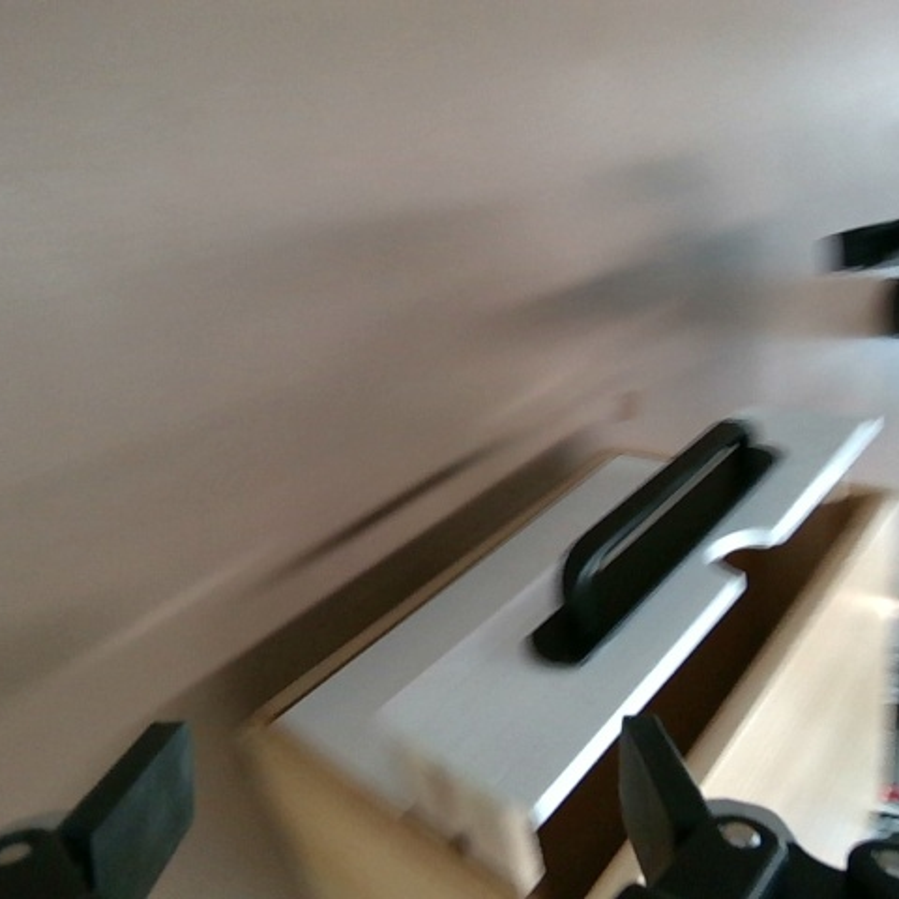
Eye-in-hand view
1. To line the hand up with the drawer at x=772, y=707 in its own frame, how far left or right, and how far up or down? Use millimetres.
163mm right, 74mm down.
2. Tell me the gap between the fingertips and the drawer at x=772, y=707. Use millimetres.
253mm.
